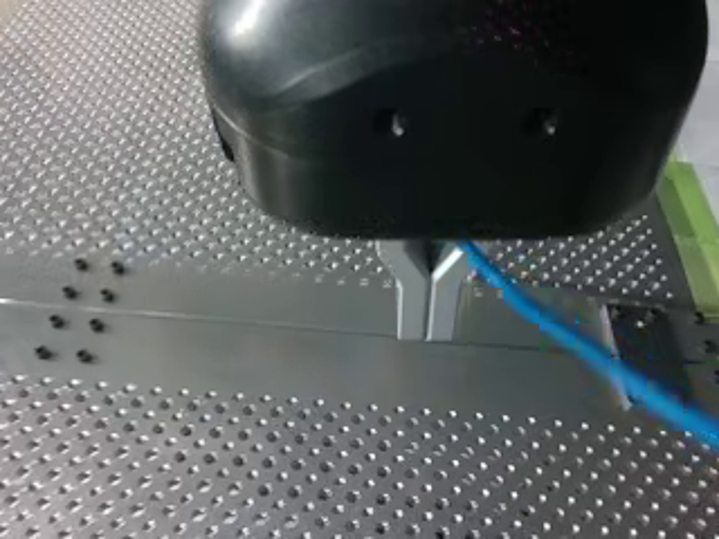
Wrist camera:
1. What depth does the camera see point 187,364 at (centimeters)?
52.1 cm
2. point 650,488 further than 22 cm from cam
Yes
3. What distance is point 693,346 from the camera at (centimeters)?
56.6 cm
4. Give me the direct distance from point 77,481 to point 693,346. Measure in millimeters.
486 mm
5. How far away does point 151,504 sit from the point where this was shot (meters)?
0.448 m
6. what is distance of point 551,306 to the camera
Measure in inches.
23.0 in
